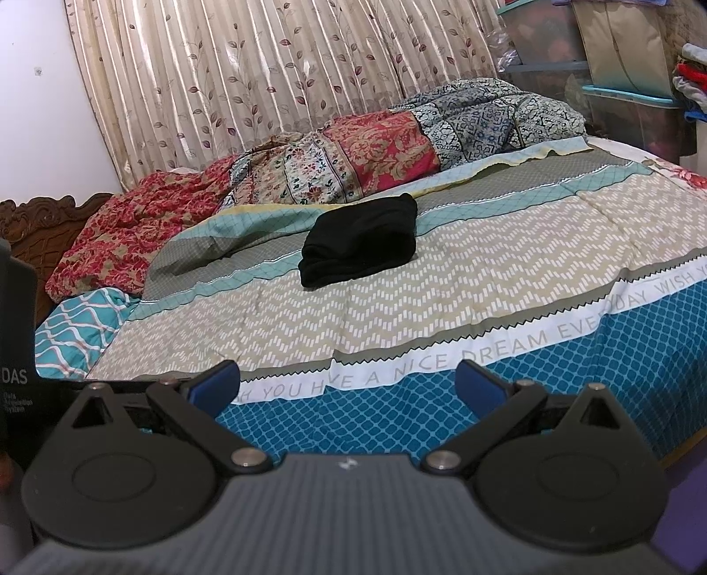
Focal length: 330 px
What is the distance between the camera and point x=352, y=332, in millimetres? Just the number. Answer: 415
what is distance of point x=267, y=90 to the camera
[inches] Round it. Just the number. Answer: 47
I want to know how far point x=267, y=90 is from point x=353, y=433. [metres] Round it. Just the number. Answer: 1.38
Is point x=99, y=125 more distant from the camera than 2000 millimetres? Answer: no
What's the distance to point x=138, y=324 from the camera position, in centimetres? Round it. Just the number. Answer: 71
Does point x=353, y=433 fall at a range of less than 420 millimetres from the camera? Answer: yes
